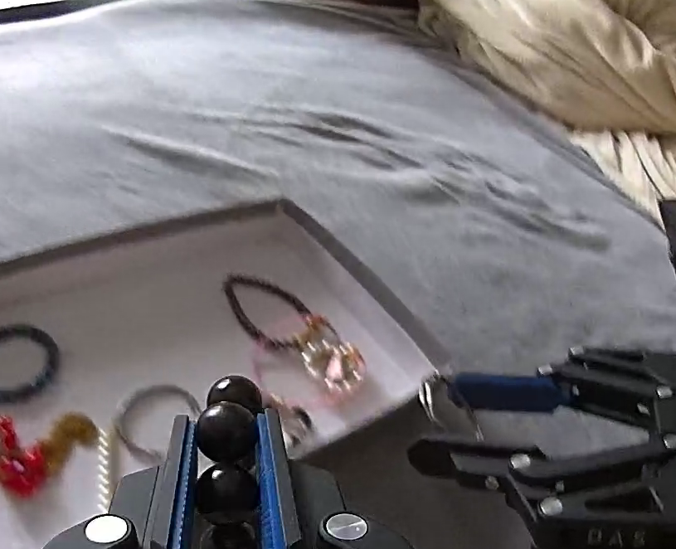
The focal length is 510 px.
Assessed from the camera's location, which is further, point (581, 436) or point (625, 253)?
point (625, 253)

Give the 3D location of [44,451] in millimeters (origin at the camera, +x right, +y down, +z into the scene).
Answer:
(-144, 89, 213)

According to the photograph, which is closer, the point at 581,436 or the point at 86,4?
the point at 581,436

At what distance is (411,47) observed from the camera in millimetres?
1077

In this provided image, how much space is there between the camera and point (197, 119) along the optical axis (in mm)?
544

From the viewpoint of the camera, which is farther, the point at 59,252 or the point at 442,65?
the point at 442,65

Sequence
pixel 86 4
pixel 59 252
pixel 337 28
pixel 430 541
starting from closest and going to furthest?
pixel 430 541
pixel 59 252
pixel 337 28
pixel 86 4

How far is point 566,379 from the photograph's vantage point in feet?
0.734

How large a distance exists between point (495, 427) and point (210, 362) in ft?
0.621

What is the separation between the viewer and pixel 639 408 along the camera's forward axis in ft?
0.648

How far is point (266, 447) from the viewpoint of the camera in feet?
0.343

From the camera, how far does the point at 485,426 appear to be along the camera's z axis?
314 millimetres

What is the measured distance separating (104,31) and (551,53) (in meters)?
0.841

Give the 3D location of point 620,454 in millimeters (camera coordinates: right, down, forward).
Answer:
(105, 60, 156)

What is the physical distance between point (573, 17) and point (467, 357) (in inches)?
32.67

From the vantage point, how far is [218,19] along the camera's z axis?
890 millimetres

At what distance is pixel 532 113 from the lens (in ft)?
3.240

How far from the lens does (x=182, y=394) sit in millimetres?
273

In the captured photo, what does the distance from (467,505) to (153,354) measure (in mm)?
207

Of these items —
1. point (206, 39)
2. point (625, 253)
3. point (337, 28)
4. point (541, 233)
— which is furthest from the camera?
point (337, 28)

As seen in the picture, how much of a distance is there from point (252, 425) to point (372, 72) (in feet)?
2.819

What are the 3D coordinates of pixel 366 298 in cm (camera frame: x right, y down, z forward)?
(2.0, 1.7, 35.4)

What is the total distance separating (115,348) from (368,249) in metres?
0.223
